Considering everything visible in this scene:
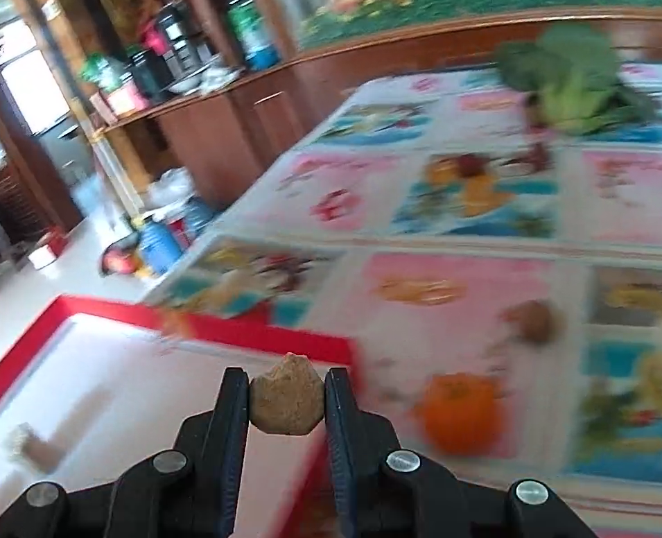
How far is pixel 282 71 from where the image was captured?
4.328ft

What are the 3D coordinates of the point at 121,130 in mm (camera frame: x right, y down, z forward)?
(-965, -654, 1753)

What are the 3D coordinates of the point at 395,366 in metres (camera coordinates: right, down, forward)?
(0.033, 0.049, 0.211)

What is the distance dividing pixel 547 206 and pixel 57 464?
35.5 centimetres

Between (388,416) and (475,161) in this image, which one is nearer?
(388,416)

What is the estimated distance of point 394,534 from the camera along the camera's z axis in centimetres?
6.6

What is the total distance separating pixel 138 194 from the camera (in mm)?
1954

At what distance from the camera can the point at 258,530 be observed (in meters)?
0.152

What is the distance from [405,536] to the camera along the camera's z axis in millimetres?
66

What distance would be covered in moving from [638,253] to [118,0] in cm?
227.4

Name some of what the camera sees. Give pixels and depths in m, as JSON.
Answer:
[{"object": "small brown lumpy nut", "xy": [286, 403], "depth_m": 0.112}, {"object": "fruit-print tablecloth", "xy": [637, 188], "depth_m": 0.248}]

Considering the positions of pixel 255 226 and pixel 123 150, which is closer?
pixel 255 226

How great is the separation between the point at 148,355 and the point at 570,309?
25.1 centimetres

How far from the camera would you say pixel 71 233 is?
3.008 meters

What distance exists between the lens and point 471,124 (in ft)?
1.337

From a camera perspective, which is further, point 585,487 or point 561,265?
point 561,265

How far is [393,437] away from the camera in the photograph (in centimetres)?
9.0

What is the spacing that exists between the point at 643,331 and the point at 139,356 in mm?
296
